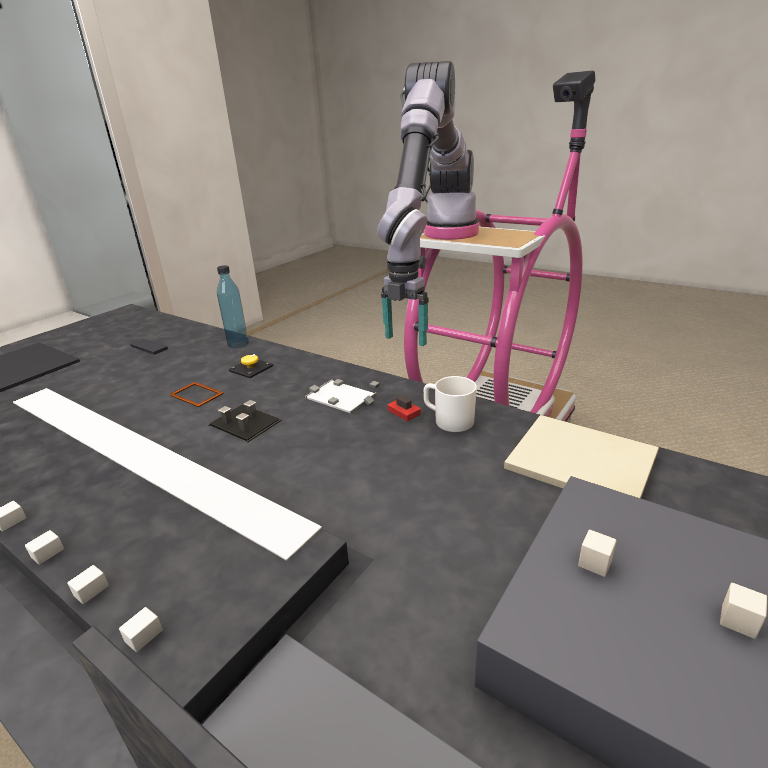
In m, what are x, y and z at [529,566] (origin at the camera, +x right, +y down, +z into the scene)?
(0.193, 0.242, 0.672)

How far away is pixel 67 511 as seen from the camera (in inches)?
34.42

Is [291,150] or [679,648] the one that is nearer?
[679,648]

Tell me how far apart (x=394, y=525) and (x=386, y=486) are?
105mm

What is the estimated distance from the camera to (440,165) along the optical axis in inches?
58.10

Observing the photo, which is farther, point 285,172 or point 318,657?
point 285,172

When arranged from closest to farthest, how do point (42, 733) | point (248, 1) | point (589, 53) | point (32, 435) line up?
point (42, 733)
point (32, 435)
point (589, 53)
point (248, 1)

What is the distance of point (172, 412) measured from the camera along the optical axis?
4.117ft

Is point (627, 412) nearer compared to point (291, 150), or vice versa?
point (627, 412)

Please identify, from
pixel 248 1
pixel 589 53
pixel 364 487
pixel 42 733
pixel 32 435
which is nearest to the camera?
pixel 42 733

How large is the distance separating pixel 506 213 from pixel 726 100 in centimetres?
176.3

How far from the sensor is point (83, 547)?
79.7 cm

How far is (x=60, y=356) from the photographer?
156.8 cm

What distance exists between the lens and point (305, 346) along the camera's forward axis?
11.224 ft

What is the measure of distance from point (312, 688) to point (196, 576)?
0.777 feet

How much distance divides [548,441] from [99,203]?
6.910ft

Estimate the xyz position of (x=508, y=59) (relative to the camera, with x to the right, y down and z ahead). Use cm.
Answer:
(102.4, -266.8, 417.6)

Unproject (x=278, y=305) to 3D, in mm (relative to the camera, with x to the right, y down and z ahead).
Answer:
(-871, -648, 4192)

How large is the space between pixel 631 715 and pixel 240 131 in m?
5.19

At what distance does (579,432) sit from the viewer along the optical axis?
1.06 metres

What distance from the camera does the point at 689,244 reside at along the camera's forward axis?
398.9cm

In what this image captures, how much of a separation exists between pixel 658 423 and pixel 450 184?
1604 mm

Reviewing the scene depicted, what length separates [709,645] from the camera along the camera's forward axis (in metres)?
0.56
